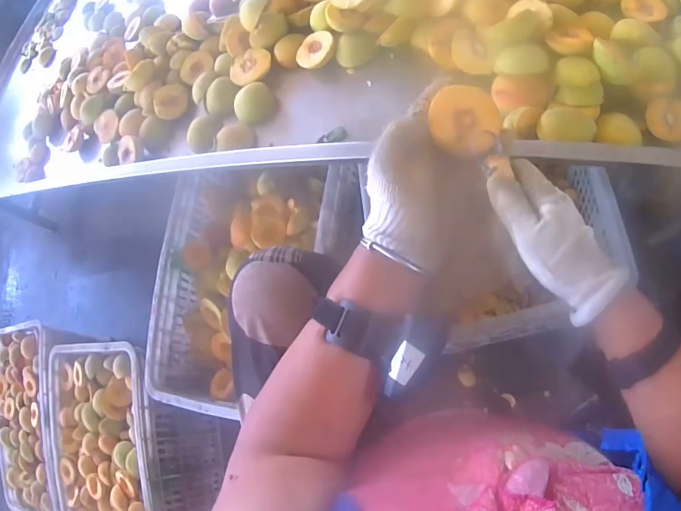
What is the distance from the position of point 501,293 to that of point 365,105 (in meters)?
0.34

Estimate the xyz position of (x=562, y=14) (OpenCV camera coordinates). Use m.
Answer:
(0.247, -0.294, 0.439)

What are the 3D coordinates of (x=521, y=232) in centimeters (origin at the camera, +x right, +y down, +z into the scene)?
(13.3, -1.8, 31.6)

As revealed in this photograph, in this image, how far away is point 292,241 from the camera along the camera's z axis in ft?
2.48

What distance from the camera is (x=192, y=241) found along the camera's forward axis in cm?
88.7

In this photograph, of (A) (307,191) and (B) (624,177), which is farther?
(A) (307,191)

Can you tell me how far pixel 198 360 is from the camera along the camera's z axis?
0.84m

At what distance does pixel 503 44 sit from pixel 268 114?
334 mm

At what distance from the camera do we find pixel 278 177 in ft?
2.73

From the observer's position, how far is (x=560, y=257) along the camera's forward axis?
0.30m

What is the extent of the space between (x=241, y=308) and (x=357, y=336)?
6.28 inches

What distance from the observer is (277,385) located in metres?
0.34

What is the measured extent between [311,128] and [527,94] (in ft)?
0.93

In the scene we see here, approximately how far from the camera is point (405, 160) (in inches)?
14.19

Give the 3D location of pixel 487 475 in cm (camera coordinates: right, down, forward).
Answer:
(9.0, 14.4, 25.9)

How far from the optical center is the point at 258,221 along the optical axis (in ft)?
2.45

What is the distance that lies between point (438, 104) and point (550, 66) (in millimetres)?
172

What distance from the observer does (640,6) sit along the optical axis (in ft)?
1.42

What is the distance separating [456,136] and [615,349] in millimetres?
226
